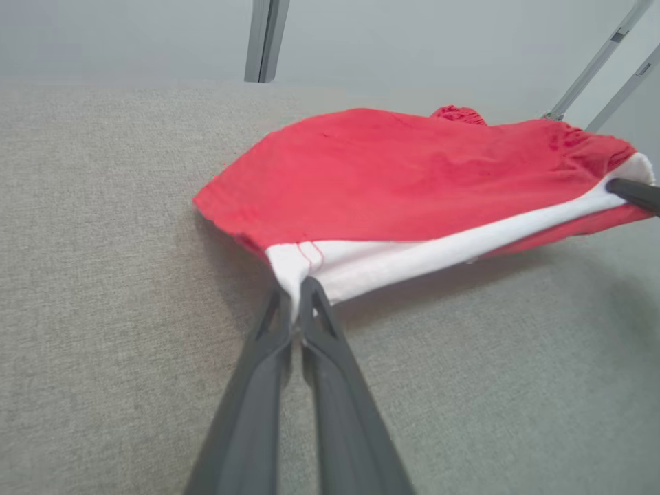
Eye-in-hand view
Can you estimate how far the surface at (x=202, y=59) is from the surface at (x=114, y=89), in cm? About 35.4 centimeters apart.
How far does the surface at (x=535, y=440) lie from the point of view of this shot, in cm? It's 19.0 centimeters away.
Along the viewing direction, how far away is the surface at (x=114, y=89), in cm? It's about 27.4 centimeters away.
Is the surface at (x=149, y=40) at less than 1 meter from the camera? yes
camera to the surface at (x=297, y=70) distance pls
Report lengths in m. Roughly 0.685 meters.
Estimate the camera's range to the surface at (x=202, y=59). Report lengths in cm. 56.9 centimeters from the camera.
